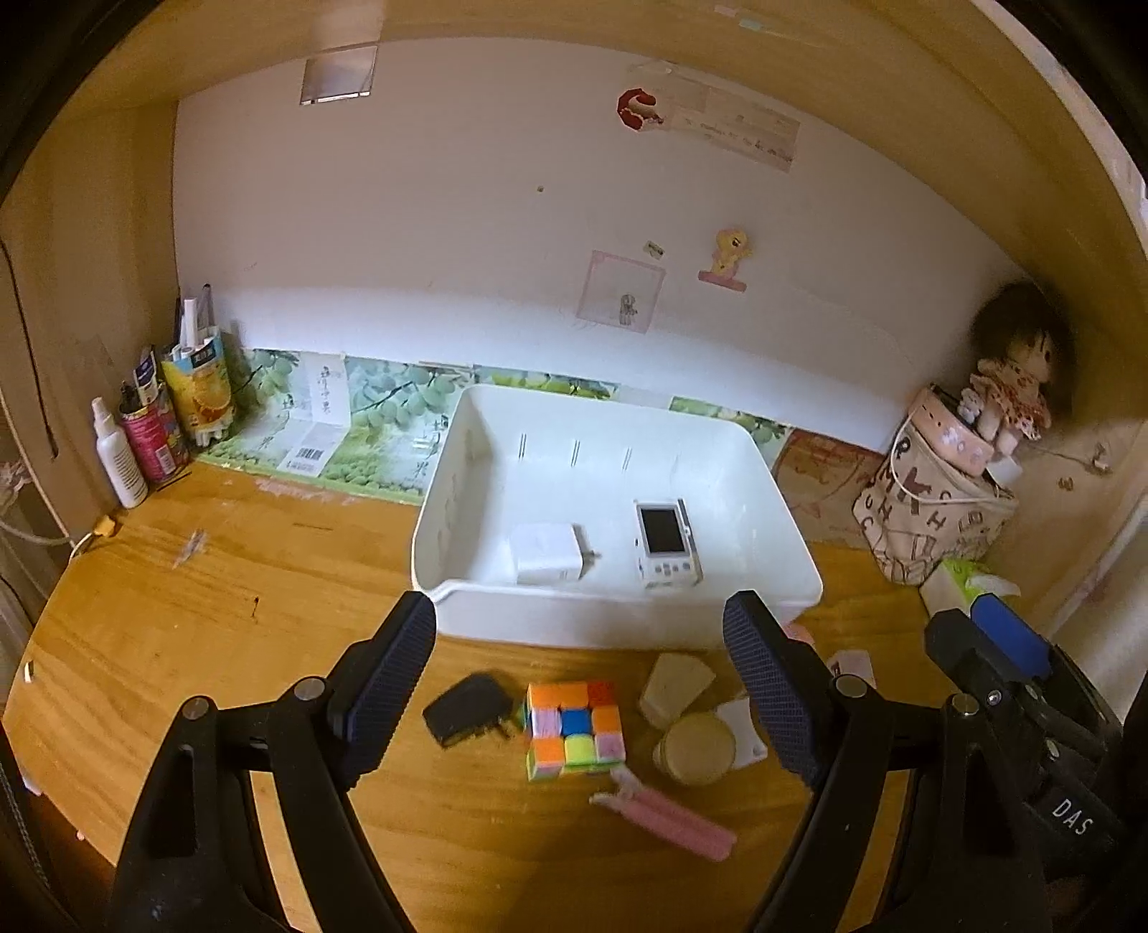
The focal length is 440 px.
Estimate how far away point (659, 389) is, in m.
0.450
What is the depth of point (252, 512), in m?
0.359
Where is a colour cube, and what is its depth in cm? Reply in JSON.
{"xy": [575, 728], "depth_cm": 22.2}
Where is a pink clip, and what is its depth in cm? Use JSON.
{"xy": [668, 817], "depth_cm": 21.6}
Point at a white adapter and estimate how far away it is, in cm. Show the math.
Pixel: (549, 553)
Opposite edges: (510, 554), (584, 554)
Size in pixels = 584 - 510 = 74 px
Actual size ≈ 6.0 cm
Depth = focal length · actual size / size in pixels = 440 · 6.0 / 74 = 35.7 cm
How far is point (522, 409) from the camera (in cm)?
45.2
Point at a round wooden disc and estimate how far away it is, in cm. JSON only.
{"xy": [698, 747], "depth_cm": 23.7}
